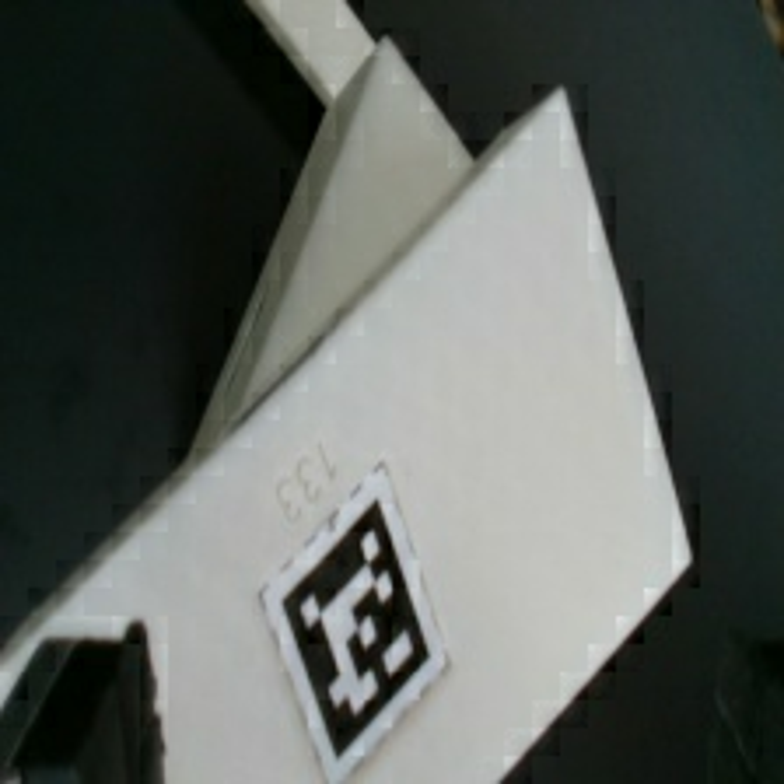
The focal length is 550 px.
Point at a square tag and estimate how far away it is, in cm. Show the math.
Location: (351, 621)
Edge pixels: (281, 652), (425, 599)
Span in the image = √((425 − 281)² + (652 − 599)²) = 153 px
Actual span ≈ 2.6 cm
Depth = focal length × actual span ÷ span in the image = 550 × 2.6 ÷ 153 = 9.3 cm
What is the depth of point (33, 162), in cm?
22.9
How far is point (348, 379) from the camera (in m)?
0.094
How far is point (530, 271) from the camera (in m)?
0.099
